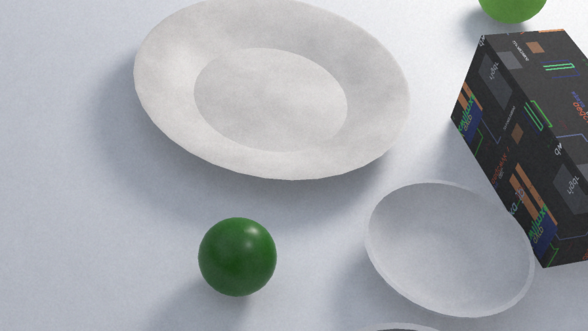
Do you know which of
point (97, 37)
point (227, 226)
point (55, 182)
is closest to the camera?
point (227, 226)

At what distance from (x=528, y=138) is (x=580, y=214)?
0.190 ft

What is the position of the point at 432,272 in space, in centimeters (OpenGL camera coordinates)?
(8.1, -6.3, -50.9)

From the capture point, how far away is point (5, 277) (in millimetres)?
467

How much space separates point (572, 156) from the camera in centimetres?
49.2

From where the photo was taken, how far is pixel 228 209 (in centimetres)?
52.4

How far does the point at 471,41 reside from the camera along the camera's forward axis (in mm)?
683

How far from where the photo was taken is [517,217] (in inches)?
21.58

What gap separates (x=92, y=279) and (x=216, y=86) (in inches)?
6.92

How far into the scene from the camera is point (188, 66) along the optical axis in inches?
23.57

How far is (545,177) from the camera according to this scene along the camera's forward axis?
0.515m

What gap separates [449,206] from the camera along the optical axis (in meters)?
0.537

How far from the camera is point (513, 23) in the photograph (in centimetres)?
70.9

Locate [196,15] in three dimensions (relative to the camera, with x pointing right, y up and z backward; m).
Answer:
(-0.069, 0.107, -0.622)

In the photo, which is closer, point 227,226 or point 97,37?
point 227,226

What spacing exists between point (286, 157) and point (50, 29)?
0.200 meters

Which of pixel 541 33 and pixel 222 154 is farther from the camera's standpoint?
pixel 541 33

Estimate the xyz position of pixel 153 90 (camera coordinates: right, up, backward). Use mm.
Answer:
(-90, 48, -562)

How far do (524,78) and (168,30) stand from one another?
0.241 m

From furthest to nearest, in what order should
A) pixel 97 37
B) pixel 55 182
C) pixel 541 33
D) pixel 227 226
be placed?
pixel 97 37 → pixel 541 33 → pixel 55 182 → pixel 227 226

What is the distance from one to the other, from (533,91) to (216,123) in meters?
0.200

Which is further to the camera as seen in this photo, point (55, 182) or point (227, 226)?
point (55, 182)

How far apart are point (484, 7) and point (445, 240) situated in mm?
243
